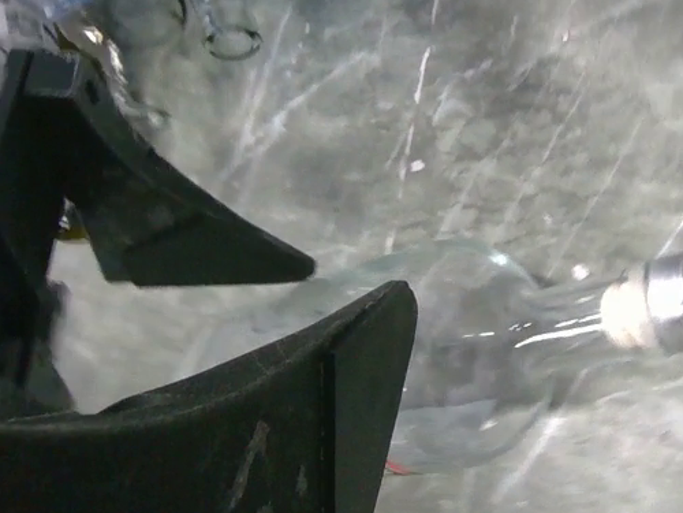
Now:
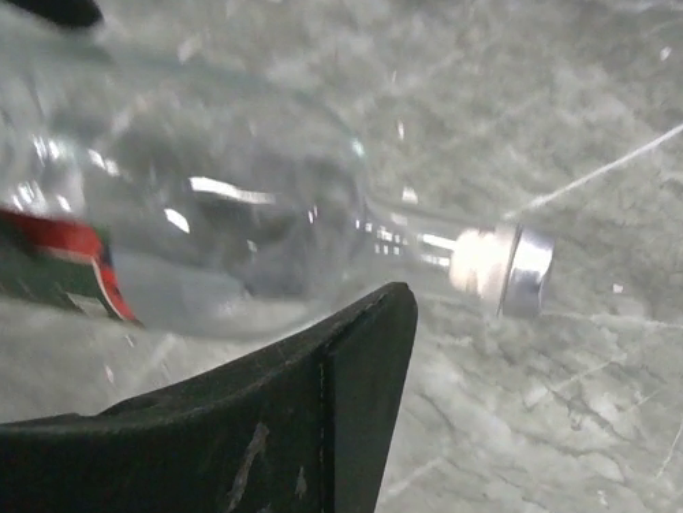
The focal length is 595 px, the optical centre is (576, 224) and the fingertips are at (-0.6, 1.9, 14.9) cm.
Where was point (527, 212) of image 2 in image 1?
[682, 233]
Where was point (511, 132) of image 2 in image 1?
[633, 168]
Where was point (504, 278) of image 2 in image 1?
[650, 323]
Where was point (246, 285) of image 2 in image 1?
[495, 403]
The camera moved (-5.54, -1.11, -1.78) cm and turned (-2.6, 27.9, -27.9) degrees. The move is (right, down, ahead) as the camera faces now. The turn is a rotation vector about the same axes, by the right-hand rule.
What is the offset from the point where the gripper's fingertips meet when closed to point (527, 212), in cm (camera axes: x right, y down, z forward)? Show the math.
Same point in image 1: (682, 233)
Lens distortion: small
With the camera's turn undone = (682, 233) rotated by (2.6, -27.9, 27.9) degrees = (386, 184)
Parallax in x = 386 − 527 = -141 px
Pixels from centre = 386 − 576 = -190 px
Depth = (focal length × move right − pixels from centre × move ahead) ÷ parallax = (595 × (-5.54) − (-190) × (-1.78)) ÷ (-141) = (-3296.3 − 338.2) ÷ (-141) = -3634.5 ÷ (-141) = 25.8 cm
Right of the camera = (x − centre x) × depth ÷ focal length = (527 − 576) × 25.8 ÷ 595 = -2.1 cm
Down from the camera = (y − centre y) × depth ÷ focal length = (212 − 224) × 25.8 ÷ 595 = -0.5 cm
From the fingertips = (right, down, depth) − fingertips = (-2.1, -0.5, 25.8) − (-0.6, 1.9, 14.9) = (-1.5, -2.4, 10.9) cm
Between the fingers? no
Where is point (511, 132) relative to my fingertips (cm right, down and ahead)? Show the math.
Same point in image 1: (633, 168)
Lens distortion: small
With the camera's turn undone = (633, 168) rotated by (2.6, -27.9, 27.9) degrees = (372, 99)
Parallax in x = 372 − 511 = -139 px
Pixels from centre = 372 − 576 = -204 px
Depth = (focal length × move right − pixels from centre × move ahead) ÷ parallax = (595 × (-5.54) − (-204) × (-1.78)) ÷ (-139) = (-3296.3 − 363.12) ÷ (-139) = -3659.42 ÷ (-139) = 26.3 cm
Right of the camera = (x − centre x) × depth ÷ focal length = (511 − 576) × 26.3 ÷ 595 = -2.9 cm
Down from the camera = (y − centre y) × depth ÷ focal length = (132 − 224) × 26.3 ÷ 595 = -4.1 cm
From the fingertips = (right, down, depth) − fingertips = (-2.9, -4.1, 26.3) − (-0.6, 1.9, 14.9) = (-2.3, -6.0, 11.4) cm
Between the fingers? no
